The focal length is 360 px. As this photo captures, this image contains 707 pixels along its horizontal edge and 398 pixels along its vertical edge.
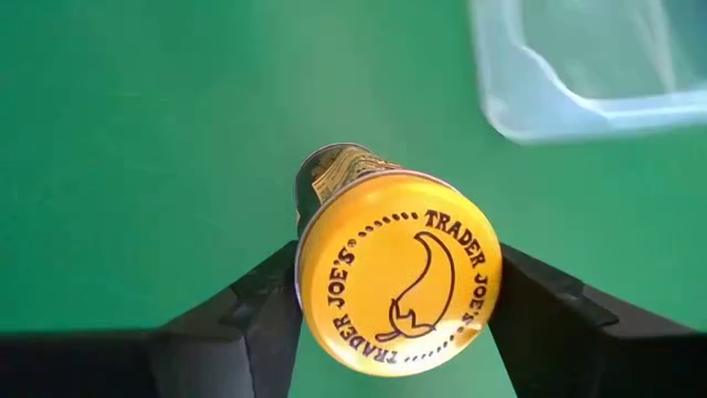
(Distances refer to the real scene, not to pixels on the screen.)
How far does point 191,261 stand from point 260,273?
0.153 m

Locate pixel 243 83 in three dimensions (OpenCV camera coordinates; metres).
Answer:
(-0.069, -0.072, 0.224)

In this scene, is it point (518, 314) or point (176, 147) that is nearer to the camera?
point (518, 314)

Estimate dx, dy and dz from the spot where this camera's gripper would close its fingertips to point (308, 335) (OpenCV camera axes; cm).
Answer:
(-3.6, 6.1, 9.9)

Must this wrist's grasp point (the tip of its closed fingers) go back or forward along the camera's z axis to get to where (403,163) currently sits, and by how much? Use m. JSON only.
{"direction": "forward", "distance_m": 0.112}

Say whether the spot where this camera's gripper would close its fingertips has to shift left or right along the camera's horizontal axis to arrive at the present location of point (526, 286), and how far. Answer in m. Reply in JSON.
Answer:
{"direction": "right", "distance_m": 0.027}

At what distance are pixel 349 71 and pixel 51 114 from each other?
0.187 metres

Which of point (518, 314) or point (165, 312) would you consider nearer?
point (518, 314)

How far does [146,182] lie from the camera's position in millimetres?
216

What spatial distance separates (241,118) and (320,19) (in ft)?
0.271

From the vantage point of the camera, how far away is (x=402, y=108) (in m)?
0.225

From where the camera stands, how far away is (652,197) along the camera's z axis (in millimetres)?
221

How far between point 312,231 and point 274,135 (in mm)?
157

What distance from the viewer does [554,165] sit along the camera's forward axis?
223mm

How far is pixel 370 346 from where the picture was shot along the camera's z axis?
0.079 metres

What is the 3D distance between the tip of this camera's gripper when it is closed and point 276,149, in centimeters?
13.4

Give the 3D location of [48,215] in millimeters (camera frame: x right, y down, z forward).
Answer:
(-183, 10, 212)

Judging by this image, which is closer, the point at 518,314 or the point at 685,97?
the point at 518,314

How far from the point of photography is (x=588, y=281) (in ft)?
0.705

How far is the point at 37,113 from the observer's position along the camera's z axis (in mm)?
219

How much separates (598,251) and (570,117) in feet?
0.279

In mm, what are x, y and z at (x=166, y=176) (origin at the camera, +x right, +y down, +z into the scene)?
(-113, -13, 217)

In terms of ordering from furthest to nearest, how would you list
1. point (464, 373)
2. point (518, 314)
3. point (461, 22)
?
point (461, 22), point (464, 373), point (518, 314)

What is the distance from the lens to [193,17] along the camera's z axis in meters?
0.229

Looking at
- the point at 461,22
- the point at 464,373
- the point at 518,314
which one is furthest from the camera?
the point at 461,22

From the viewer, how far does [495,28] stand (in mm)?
231

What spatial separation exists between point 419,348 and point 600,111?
222mm
